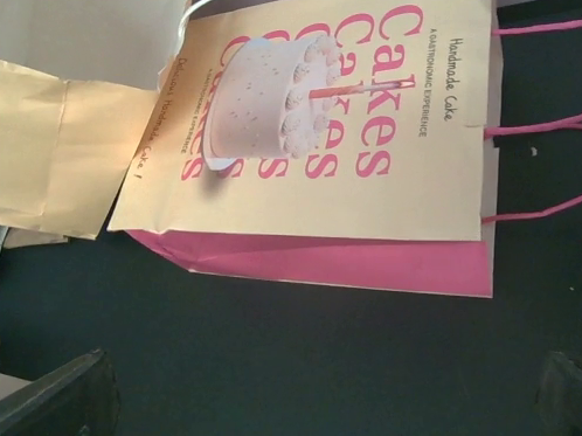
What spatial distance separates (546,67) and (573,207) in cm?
13.5

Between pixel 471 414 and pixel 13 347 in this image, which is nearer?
pixel 471 414

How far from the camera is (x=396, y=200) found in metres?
0.26

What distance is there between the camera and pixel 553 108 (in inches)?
13.94

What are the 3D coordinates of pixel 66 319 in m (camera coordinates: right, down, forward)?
(-0.237, 0.107, 0.492)

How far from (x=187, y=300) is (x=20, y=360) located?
214mm

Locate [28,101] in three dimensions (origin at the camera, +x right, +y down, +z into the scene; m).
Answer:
(-0.168, -0.075, 0.299)

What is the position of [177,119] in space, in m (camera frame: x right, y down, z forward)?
(-0.092, -0.080, 0.375)

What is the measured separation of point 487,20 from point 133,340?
1.299 ft

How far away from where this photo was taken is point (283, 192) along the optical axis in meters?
0.29

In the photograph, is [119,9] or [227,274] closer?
[119,9]

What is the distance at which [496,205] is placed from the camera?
13.23 inches

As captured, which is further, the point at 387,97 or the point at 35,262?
the point at 35,262

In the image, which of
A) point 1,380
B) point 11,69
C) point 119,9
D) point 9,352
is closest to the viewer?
point 11,69

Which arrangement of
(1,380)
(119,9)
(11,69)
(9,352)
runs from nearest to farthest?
(11,69)
(119,9)
(1,380)
(9,352)

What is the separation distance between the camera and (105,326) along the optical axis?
1.517 feet

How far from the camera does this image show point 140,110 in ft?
1.05

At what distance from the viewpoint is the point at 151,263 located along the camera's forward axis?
0.47 meters

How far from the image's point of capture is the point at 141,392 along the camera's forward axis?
40.9cm

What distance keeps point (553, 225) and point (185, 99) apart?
0.30m

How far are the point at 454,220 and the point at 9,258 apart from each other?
559mm

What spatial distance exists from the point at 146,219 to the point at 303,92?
0.477ft

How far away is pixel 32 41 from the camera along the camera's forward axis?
277mm
